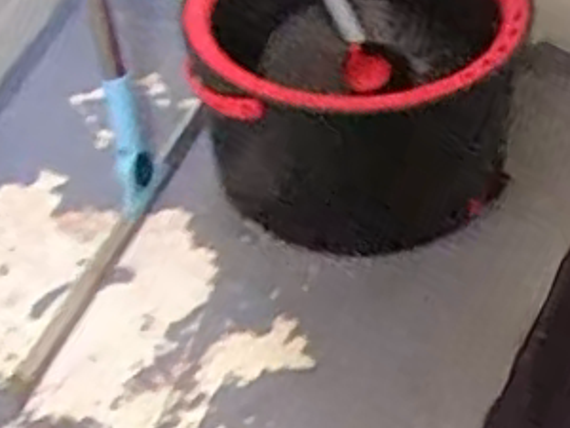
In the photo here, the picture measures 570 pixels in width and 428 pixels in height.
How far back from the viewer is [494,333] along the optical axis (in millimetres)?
908

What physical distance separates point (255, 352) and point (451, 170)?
0.26 metres

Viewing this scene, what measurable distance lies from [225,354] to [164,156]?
8.94 inches

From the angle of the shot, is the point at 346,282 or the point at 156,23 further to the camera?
the point at 156,23

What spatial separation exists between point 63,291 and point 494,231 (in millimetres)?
388

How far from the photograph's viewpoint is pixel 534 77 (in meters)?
1.02

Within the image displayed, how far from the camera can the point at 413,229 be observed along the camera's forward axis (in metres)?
0.97

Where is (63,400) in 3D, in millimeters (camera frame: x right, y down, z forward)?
(-177, 150, 876)

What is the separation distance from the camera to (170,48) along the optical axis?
1.19 metres

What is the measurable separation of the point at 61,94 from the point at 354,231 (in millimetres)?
397

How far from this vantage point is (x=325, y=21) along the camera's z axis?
3.362ft

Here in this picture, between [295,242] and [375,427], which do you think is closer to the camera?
[375,427]

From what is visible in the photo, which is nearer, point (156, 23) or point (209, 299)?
point (209, 299)

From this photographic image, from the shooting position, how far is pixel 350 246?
3.219ft

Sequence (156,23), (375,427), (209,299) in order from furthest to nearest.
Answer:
(156,23) → (209,299) → (375,427)

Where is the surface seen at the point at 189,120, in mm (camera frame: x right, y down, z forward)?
(-95, -92, 1063)

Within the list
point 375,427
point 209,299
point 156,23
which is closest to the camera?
point 375,427

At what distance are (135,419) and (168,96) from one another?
406mm

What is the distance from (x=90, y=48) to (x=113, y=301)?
1.298 feet

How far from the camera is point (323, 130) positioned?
1.04 meters

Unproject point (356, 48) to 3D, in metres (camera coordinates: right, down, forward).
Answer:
(0.067, -0.156, 0.999)

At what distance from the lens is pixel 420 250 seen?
3.158ft

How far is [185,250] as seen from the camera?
0.98m
